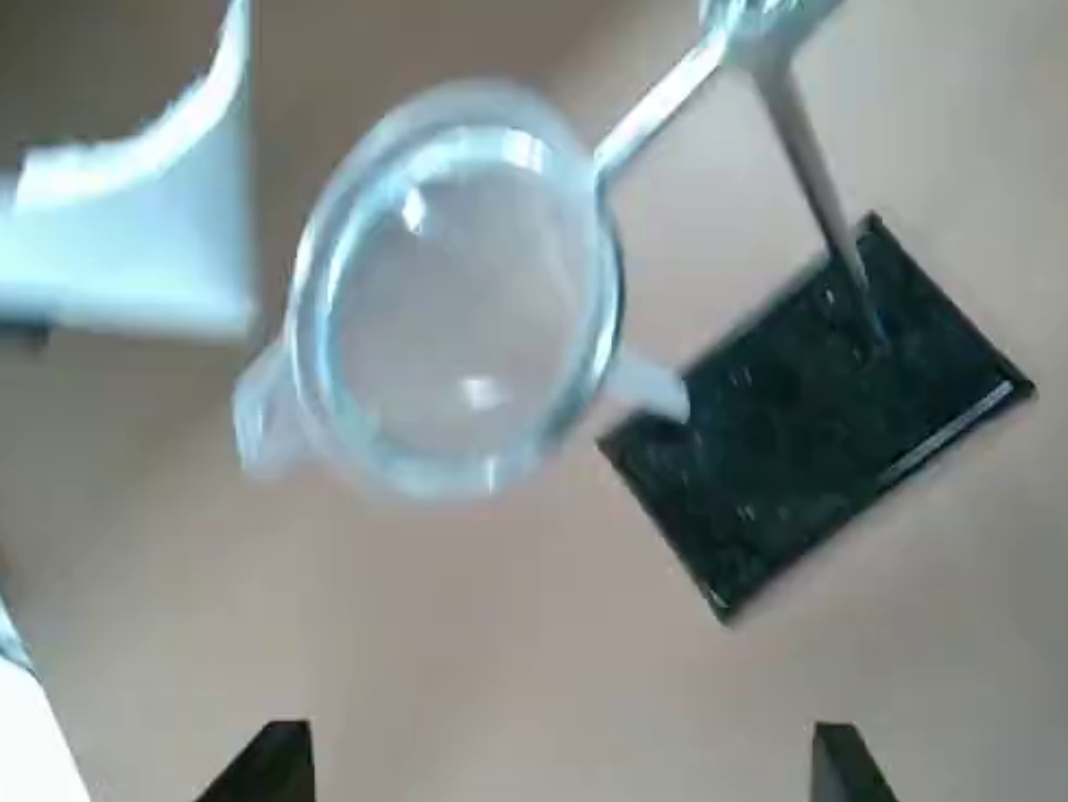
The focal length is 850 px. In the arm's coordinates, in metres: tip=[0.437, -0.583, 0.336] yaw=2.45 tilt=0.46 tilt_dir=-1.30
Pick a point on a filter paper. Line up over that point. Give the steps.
Filter paper: pixel (132, 230)
Going straight down, the gripper lands at: (844, 626)
Offset right in the image ≈ -0.116 m
Offset up in the image ≈ 0.114 m
Image right, in the arm's axes = (cos(yaw), sin(yaw)) = (cos(2.45), sin(2.45)) = (-0.770, 0.638)
Image up, in the arm's axes = (-sin(yaw), cos(yaw)) = (-0.638, -0.770)
Move = offset right * image right + offset up * image up = -0.116 * (-0.770, 0.638) + 0.114 * (-0.638, -0.770) = (0.017, -0.162) m
Goal = tip + move = (0.437, -0.583) + (0.017, -0.162) = (0.454, -0.745) m
Distance to move = sqrt(0.017^2 + (-0.162)^2) = 0.163 m
Lined up before moving (within 0.02 m)? 0.163 >= 0.02, so no
